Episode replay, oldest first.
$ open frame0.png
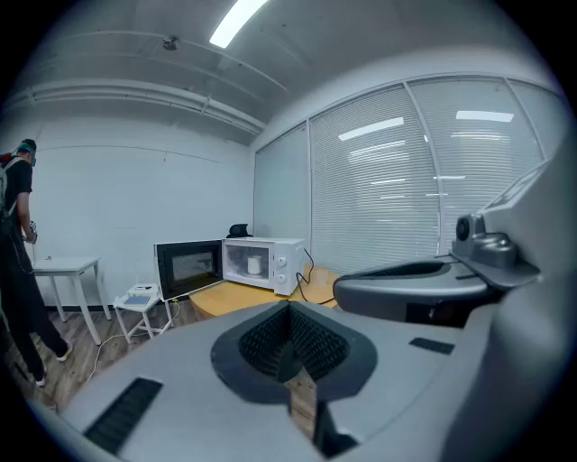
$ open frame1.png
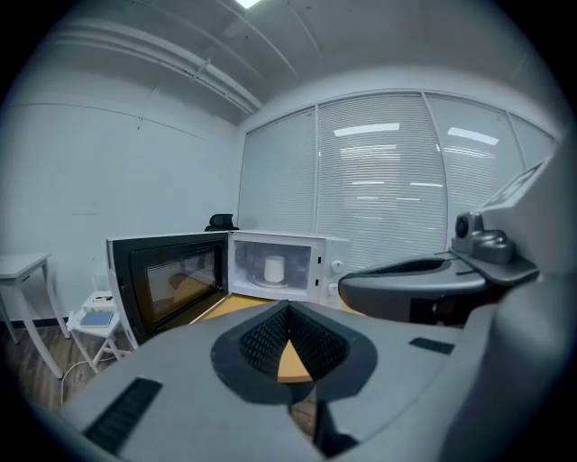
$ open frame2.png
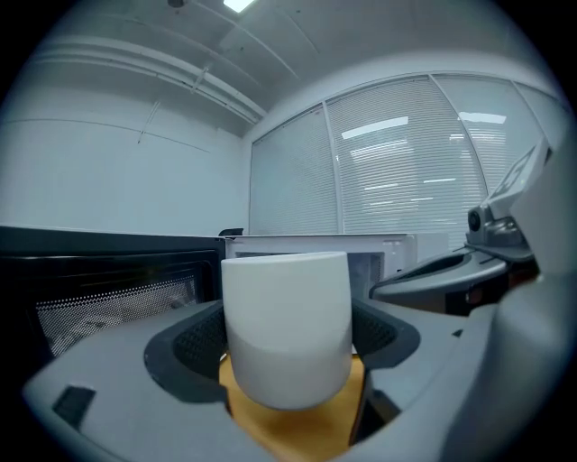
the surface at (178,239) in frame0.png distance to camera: 64.3 inches
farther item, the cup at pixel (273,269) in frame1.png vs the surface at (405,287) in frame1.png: the cup at pixel (273,269) in frame1.png
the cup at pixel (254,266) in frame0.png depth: 29.9 inches
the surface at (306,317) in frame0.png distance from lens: 3.3 inches
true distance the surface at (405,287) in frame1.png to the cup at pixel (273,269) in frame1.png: 19.6 inches
